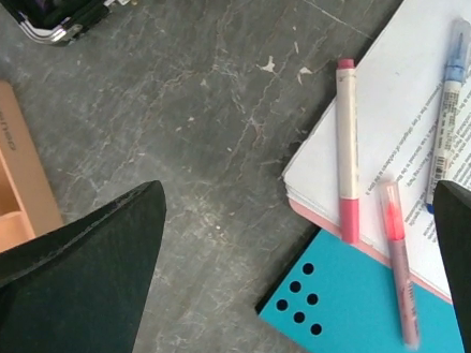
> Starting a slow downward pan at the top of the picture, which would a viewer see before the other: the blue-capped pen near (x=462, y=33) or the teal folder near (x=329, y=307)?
the blue-capped pen
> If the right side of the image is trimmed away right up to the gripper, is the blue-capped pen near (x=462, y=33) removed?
yes
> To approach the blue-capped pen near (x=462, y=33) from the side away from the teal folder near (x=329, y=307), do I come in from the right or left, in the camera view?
right
